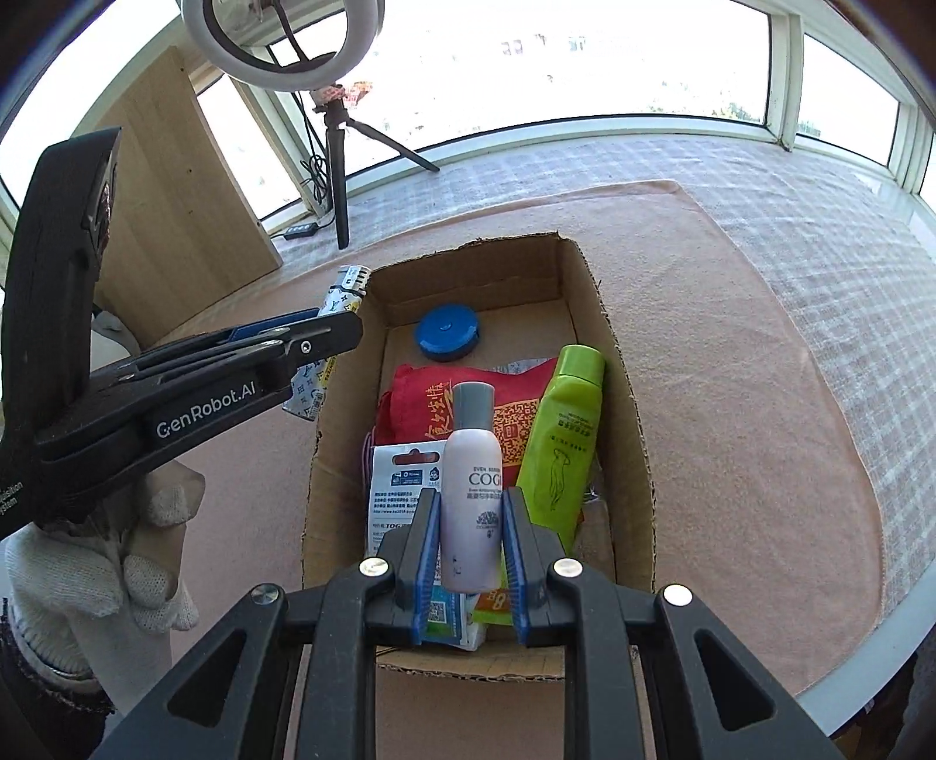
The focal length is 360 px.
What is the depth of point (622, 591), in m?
0.071
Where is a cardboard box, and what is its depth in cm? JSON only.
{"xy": [531, 291], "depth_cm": 27.5}
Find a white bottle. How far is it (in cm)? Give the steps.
Position in the image: (469, 539)
Edge pixels: (441, 487), (501, 487)
Size in the image = 501 - 441 = 60 px
Physical size ≈ 1.9 cm
Depth = focal length × physical size / size in the image = 360 × 1.9 / 60 = 11.4 cm
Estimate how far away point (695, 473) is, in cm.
19.7
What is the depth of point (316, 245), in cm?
44.3
